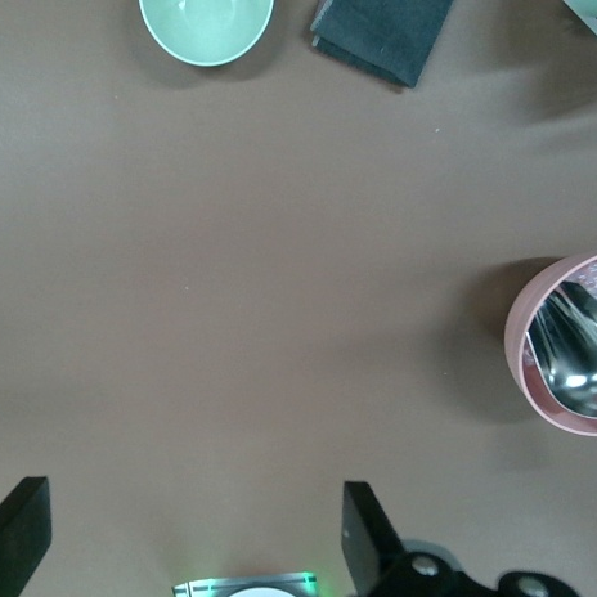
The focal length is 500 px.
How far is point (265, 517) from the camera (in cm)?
64.6
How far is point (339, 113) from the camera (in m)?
0.51
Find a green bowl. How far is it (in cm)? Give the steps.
Location: (206, 32)
Edge pixels: (152, 33), (261, 33)
Size in pixels = 261 - 152 = 109 px
Physical size ≈ 10.2 cm
Distance from the camera = focal length × physical size / size in pixels = 500 × 10.2 / 109 = 46.8 cm
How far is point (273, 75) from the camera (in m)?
0.50
